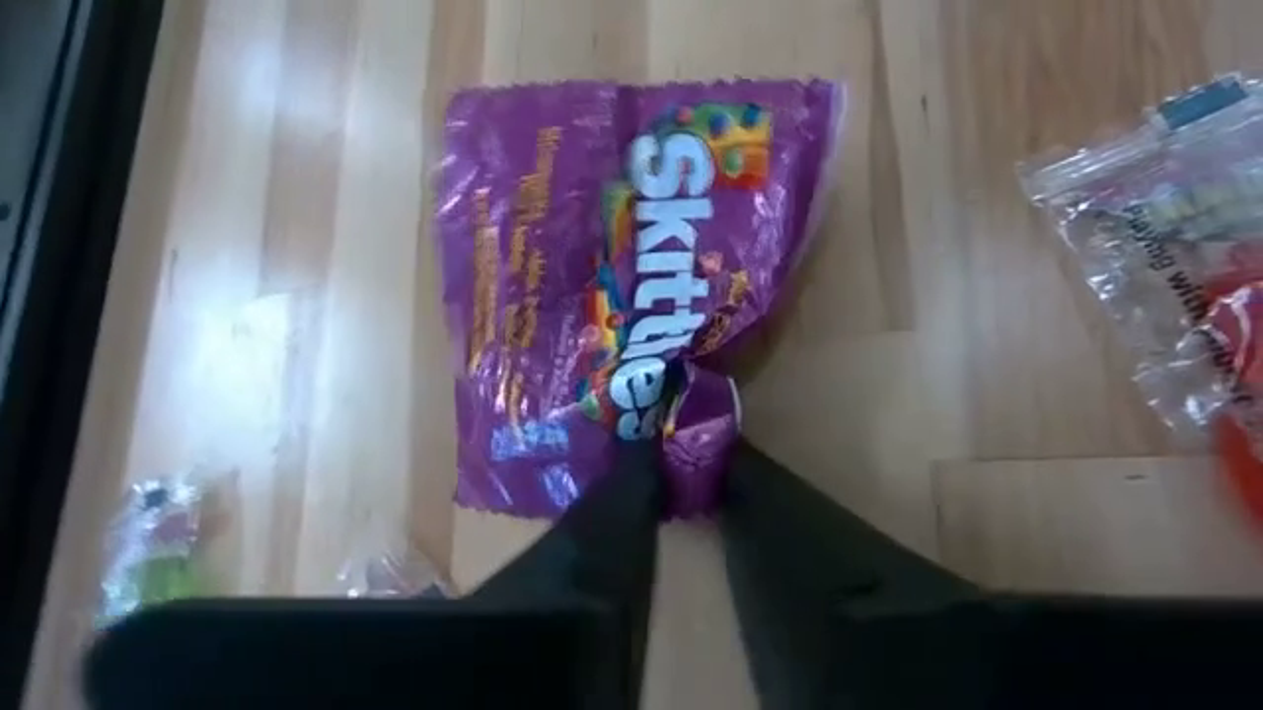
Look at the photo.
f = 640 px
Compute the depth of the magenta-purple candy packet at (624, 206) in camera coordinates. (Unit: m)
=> 0.104 meters
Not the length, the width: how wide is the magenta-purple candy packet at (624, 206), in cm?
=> 5.7 centimeters
